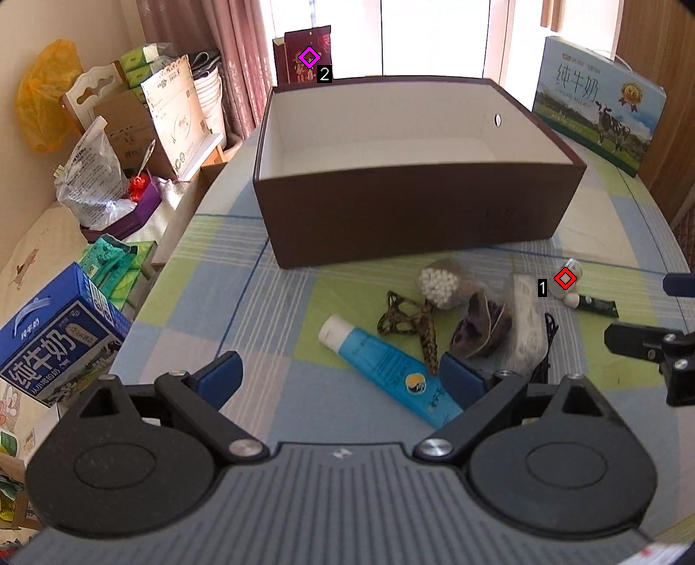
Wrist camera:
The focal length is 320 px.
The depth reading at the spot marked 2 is 53 centimeters.
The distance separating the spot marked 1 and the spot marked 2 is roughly 58 centimeters.
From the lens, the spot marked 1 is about 29 centimeters away.
